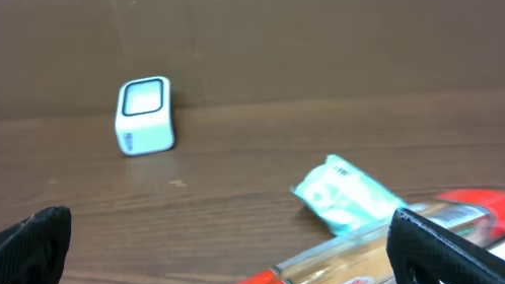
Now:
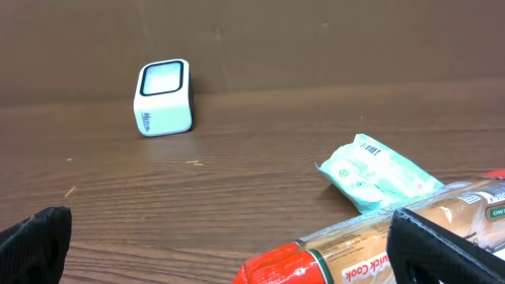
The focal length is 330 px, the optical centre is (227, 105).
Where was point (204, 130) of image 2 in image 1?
[186, 147]
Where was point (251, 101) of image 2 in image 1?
[231, 116]
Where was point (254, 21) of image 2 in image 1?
[231, 39]
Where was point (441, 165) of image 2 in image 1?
[406, 182]
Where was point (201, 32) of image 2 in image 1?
[180, 49]
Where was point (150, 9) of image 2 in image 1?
[129, 27]
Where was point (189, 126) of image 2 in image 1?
[171, 144]
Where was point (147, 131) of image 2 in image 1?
[130, 150]
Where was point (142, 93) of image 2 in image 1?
[124, 113]
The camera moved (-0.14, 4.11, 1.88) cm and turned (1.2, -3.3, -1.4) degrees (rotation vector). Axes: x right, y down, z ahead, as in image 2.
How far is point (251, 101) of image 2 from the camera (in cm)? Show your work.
Same point in image 1: (231, 116)
Lens distortion: small
Corrected for the turn = (231, 116) rotated by (-1.2, 3.3, 1.4) degrees = (250, 123)
Disparity in y = 123 - 101 = 22 px
Pixels from centre = 123 - 105 = 18 px
Depth = (focal length · move down - pixels from centre · move ahead) / disparity = (330 · 4.11 - 18 · 1.88) / 22 = (1356.3 - 33.84) / 22 = 1322.46 / 22 = 60.1 cm
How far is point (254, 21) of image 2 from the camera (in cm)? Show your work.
Same point in image 1: (231, 39)
Lens distortion: small
Corrected for the turn = (231, 39) rotated by (-1.2, 3.3, 1.4) degrees = (252, 46)
Disparity in y = 46 - 21 = 25 px
Pixels from centre = 46 - 105 = -59 px
Depth = (focal length · move down - pixels from centre · move ahead) / disparity = (330 · 4.11 - (-59) · 1.88) / 25 = (1356.3 - (-110.92)) / 25 = 1467.22 / 25 = 58.7 cm
